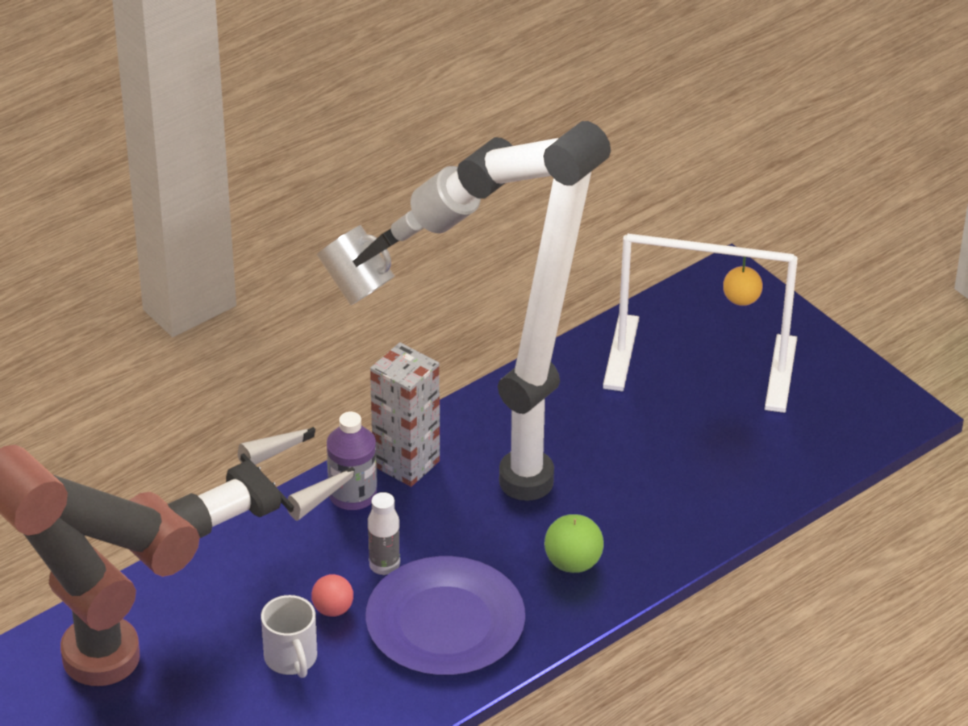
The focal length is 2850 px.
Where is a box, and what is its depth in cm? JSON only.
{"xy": [406, 413], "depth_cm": 400.2}
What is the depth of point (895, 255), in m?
5.547
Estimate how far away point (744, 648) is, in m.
4.796
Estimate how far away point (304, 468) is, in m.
5.103
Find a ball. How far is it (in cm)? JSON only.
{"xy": [742, 285], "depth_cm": 414.3}
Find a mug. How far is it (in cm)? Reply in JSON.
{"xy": [289, 635], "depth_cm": 378.1}
